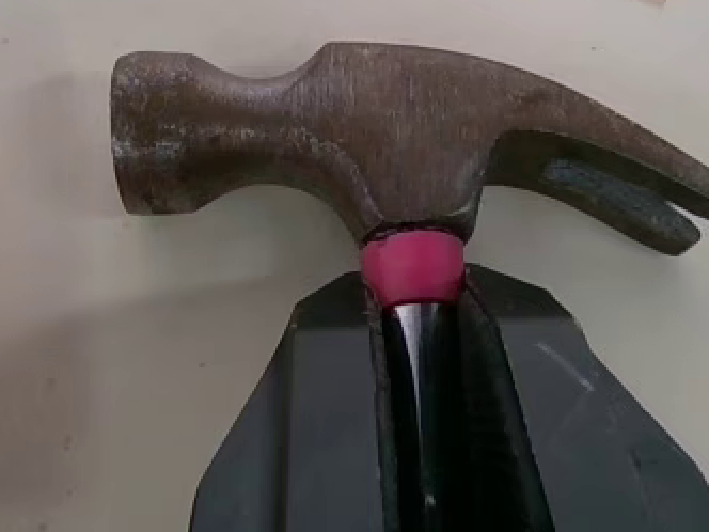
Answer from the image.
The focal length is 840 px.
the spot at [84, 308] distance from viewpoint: 3.9 inches
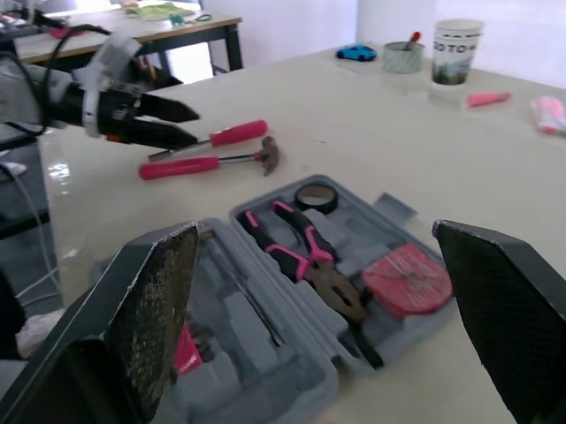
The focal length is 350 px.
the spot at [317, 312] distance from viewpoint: 9.8 inches
